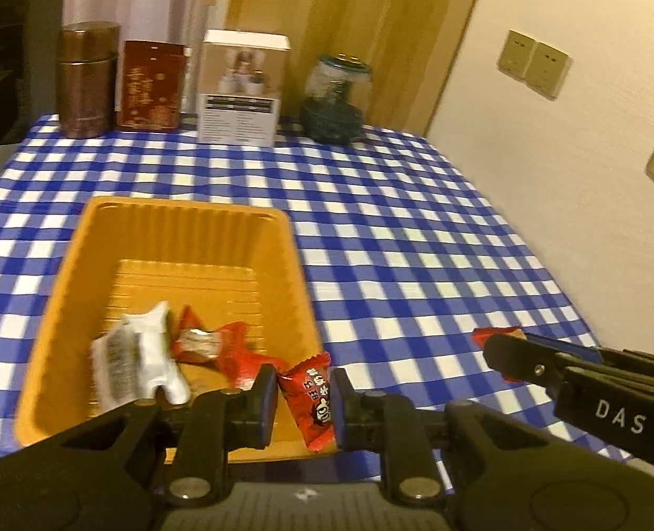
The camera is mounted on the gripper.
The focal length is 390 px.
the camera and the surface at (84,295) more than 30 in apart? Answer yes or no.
no
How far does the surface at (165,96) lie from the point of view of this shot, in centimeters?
about 58.2 cm
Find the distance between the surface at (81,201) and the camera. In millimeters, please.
about 437 mm
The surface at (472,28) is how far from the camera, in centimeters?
about 71.4 cm
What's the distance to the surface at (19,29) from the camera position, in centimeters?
about 49.6 cm
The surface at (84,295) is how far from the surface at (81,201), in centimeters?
about 21.2 cm
